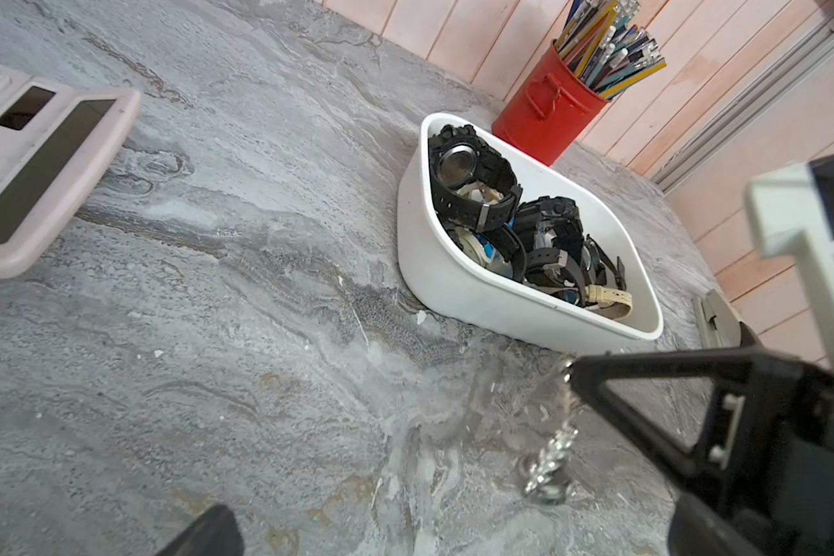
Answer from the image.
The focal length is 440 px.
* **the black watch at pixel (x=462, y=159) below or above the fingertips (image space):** Above
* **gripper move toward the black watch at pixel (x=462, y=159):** Right 0.3 in, then up 0.4 in, then forward 10.8 in
